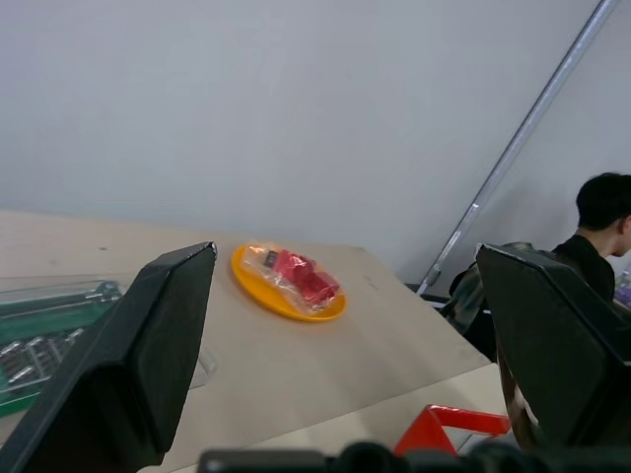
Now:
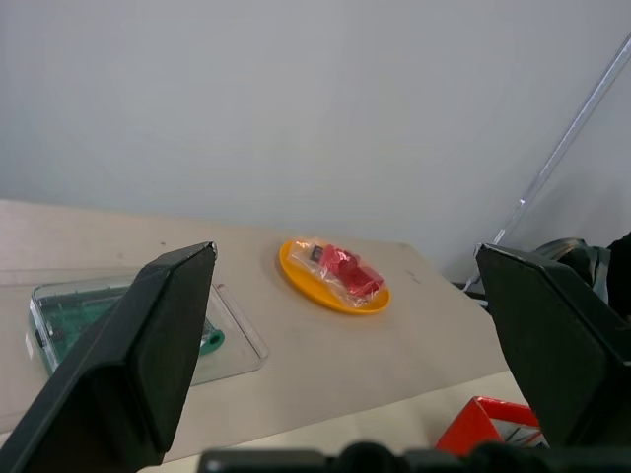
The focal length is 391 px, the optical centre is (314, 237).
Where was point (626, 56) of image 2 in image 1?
[567, 70]
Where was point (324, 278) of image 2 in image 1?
[278, 284]
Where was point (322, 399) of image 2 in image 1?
[273, 413]
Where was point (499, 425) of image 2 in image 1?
[451, 432]
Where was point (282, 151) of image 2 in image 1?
[237, 152]
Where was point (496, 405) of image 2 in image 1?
[449, 413]
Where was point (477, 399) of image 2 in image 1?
[430, 407]
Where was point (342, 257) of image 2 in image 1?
[297, 262]
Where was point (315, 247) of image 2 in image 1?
[270, 252]
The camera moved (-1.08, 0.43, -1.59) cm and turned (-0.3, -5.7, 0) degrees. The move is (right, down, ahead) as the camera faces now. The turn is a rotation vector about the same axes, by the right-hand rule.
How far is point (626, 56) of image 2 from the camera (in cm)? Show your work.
Match in image 1: (567, 70)
Lens distortion: small
Corrected for the turn = (567, 70) rotated by (0.3, 5.7, 0) degrees = (627, 55)
Disparity in x = 627 - 626 = 1 px, too small to triangulate
Depth: about 109.2 cm
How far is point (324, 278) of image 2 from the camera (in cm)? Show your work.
Match in image 1: (278, 284)
Lens distortion: small
Corrected for the turn = (278, 284) rotated by (0.3, 5.7, 0) degrees = (317, 282)
Disparity in x = 317 - 324 = -7 px, too small to triangulate
Depth: about 57.3 cm
